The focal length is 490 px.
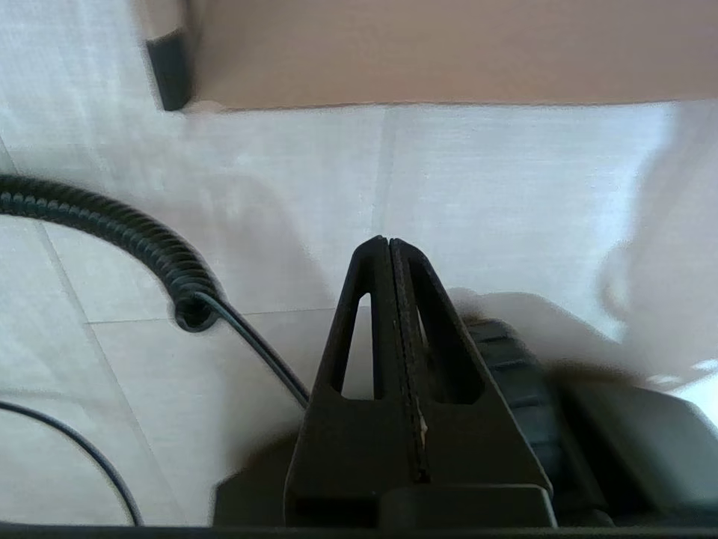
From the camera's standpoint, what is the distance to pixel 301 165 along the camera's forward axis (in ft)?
0.936

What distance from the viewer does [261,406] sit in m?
0.432

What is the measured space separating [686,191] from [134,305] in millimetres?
404

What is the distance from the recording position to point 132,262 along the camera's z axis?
0.308 metres

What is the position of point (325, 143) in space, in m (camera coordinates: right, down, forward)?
(-0.020, -0.072, 0.280)

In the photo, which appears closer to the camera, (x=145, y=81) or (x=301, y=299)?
(x=145, y=81)

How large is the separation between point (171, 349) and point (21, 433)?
161 millimetres

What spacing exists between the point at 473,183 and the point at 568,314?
183 mm

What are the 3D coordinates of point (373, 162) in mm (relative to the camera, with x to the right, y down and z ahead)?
(8, -64, 294)

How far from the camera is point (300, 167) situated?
0.287 metres

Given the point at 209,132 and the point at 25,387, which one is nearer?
the point at 209,132

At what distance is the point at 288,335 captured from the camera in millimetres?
377

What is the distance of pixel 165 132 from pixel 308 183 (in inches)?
3.32

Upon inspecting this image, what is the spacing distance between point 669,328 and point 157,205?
46.4 centimetres

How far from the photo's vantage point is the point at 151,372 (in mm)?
376

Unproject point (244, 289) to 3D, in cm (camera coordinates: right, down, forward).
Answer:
(-8.1, 1.4, 33.8)

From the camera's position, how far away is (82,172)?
262mm

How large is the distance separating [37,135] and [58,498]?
15.19 inches

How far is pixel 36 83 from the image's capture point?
0.753 ft

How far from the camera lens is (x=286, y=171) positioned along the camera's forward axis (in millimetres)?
286

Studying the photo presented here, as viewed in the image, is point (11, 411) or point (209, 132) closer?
point (209, 132)
